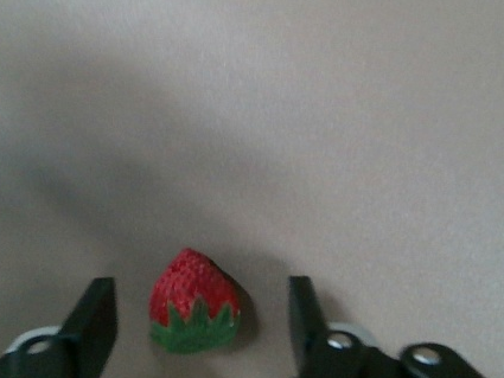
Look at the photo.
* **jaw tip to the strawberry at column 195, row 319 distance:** 8 mm.
